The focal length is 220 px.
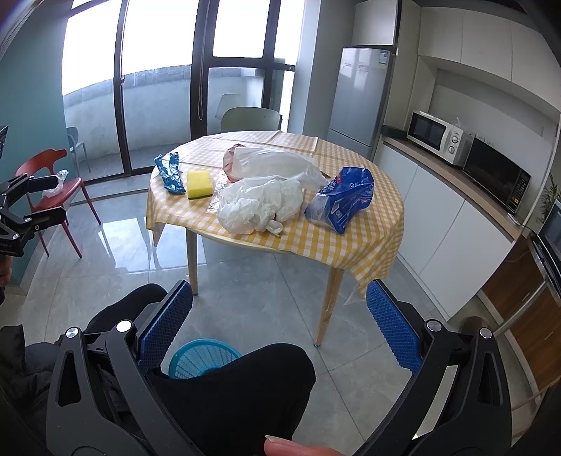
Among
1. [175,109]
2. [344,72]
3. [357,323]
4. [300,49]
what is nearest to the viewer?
[357,323]

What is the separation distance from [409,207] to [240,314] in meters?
1.222

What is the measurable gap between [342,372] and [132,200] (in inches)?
81.80

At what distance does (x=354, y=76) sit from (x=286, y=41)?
1185mm

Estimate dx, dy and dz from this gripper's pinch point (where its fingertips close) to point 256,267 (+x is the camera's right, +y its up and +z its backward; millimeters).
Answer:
(-134, -220, -1126)

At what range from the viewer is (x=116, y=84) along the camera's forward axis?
1422 mm

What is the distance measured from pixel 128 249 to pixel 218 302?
77.7cm

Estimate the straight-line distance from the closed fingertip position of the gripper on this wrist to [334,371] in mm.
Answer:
910

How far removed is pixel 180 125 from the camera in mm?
2235

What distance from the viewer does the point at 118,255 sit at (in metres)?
1.150

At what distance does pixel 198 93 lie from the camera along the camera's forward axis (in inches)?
73.16

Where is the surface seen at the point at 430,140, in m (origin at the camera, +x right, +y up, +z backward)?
(1.041, 0.574, -1.145)

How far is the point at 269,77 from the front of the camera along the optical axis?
2.079 metres

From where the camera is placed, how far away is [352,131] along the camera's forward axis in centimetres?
153.7

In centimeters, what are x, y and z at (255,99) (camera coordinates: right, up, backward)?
(-27.4, 148.7, -228.2)

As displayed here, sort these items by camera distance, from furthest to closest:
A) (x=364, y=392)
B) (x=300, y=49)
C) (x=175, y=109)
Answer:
1. (x=175, y=109)
2. (x=300, y=49)
3. (x=364, y=392)

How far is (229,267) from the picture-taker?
1.227 meters

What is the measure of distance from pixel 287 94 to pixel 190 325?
2.491 metres

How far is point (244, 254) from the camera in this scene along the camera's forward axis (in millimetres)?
1327

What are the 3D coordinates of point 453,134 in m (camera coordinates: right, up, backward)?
(1.115, 0.565, -0.959)

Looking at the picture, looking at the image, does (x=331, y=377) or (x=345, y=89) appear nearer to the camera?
(x=331, y=377)

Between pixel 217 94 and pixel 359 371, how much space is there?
107.14 inches

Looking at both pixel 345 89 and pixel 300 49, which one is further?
pixel 300 49

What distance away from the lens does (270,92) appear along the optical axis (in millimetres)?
2215

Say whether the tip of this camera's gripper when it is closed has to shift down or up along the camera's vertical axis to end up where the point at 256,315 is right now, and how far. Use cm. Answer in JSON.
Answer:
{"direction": "down", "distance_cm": 41.1}

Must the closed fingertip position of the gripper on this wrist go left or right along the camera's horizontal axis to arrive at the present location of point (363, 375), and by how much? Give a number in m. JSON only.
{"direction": "right", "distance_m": 0.379}

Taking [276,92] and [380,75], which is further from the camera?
[276,92]
